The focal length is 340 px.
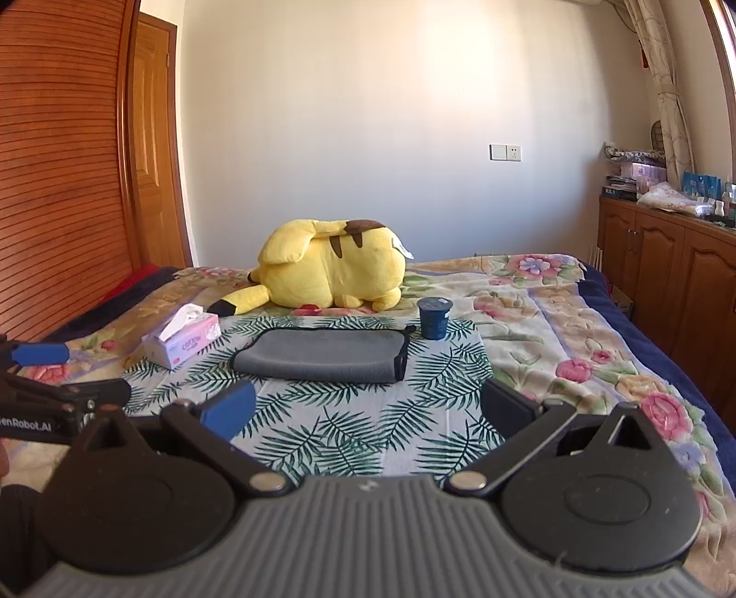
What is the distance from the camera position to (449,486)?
55 millimetres

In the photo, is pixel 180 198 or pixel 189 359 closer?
pixel 189 359

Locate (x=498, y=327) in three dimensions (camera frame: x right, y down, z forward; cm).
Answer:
(27.8, 5.5, 70.5)

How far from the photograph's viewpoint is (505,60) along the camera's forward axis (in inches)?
54.34

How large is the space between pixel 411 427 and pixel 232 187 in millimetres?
1916

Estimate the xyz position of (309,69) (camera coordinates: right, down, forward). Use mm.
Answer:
(-341, -1300, 1553)

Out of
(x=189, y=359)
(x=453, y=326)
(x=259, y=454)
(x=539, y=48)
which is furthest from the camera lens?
(x=539, y=48)

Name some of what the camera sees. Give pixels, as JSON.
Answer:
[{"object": "slatted wooden wardrobe", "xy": [60, 184]}]

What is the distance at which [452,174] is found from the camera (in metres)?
1.673

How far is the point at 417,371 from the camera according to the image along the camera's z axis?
0.546 m

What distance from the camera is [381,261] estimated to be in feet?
2.693

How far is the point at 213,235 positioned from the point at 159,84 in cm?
110.0

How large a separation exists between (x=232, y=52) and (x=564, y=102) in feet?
6.433

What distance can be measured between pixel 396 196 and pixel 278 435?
1.570 m

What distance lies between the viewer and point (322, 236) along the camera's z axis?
33.92 inches

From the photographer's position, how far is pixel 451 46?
140.2 centimetres

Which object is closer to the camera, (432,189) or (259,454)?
(259,454)

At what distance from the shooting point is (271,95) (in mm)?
1635
